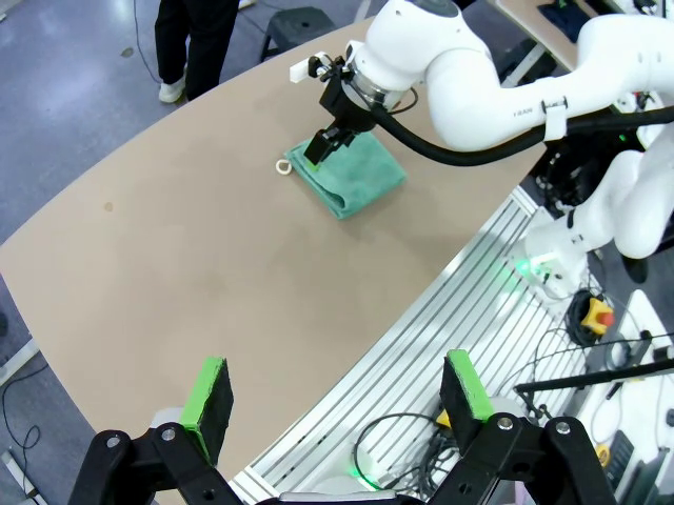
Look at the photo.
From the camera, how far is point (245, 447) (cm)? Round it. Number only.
54
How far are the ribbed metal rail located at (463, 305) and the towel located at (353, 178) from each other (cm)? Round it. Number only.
40
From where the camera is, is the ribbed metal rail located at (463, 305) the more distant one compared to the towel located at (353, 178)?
Yes
